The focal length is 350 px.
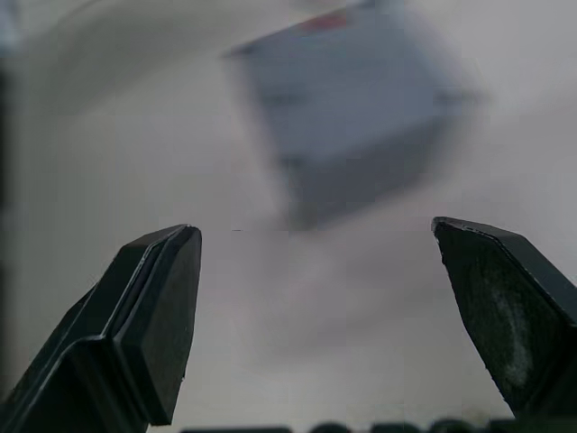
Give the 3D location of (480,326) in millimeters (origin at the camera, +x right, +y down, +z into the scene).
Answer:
(44, 25, 79)

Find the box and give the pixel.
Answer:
[346,104]

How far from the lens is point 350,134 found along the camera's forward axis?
0.13 metres

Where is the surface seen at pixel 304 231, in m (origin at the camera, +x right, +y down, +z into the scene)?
(0.008, 0.008, 0.168)

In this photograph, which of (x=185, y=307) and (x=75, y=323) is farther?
(x=185, y=307)

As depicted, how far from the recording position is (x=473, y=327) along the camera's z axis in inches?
3.25

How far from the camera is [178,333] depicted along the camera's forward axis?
75mm

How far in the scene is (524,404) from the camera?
0.212 ft

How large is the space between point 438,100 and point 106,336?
0.461 feet

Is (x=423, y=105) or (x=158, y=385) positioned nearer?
(x=158, y=385)

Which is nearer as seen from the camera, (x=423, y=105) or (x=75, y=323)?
(x=75, y=323)

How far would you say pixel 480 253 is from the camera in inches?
3.09

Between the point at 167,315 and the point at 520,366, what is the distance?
68mm

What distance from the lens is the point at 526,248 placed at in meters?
0.07

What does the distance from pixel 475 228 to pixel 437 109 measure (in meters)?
0.07

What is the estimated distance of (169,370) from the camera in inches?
2.71

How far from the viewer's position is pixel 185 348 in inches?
3.10

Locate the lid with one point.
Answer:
(334, 41)

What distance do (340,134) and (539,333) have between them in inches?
3.63
